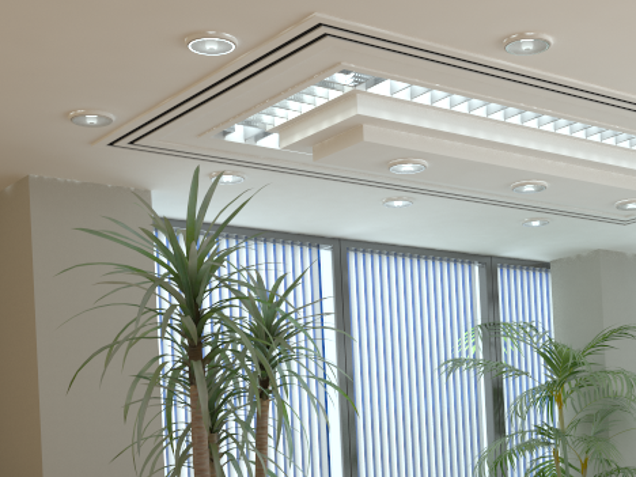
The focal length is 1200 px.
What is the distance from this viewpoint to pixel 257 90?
6.16 metres

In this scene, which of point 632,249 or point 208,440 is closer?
point 208,440

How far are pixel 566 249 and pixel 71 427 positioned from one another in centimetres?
481

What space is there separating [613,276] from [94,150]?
5.11 metres

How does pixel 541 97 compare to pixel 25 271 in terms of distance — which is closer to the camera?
pixel 541 97

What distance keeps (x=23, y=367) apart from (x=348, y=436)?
2787mm

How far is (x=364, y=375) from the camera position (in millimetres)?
9620

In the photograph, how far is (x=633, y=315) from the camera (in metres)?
10.5

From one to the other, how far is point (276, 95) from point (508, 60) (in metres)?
1.18

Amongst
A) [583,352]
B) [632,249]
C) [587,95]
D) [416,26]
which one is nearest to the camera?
[416,26]

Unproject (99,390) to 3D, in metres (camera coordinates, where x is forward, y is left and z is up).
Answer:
(7.51, 1.34, -0.94)

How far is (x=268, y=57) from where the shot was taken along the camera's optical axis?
569 cm

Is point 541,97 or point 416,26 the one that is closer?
point 416,26

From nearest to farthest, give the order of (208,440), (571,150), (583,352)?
(208,440) → (571,150) → (583,352)

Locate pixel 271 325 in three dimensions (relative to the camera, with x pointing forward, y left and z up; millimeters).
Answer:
(3783, 146, -270)

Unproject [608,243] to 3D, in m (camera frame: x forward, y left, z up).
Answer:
(10.16, -2.45, -0.03)

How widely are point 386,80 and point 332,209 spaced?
2.46 meters

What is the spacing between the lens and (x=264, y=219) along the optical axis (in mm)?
8897

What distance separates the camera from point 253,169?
7.51 metres

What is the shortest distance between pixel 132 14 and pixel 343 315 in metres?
4.62

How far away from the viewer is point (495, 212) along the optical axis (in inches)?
350

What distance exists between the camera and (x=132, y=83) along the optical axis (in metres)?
6.04

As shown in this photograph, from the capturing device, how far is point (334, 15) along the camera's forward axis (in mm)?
5262
